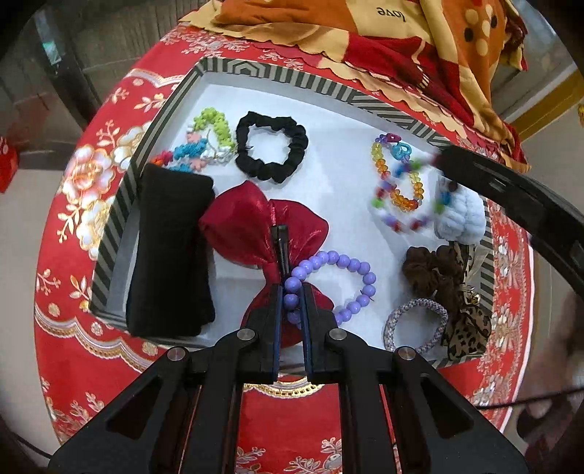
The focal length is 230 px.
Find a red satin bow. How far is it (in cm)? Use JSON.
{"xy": [236, 224], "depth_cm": 12.8}
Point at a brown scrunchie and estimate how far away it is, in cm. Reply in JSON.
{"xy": [434, 275], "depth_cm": 16.1}
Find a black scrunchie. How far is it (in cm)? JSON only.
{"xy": [260, 170], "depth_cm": 15.4}
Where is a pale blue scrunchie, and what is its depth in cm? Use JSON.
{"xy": [461, 222], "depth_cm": 16.6}
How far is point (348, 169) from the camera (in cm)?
18.5
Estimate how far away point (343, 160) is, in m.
0.19
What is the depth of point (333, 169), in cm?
18.2
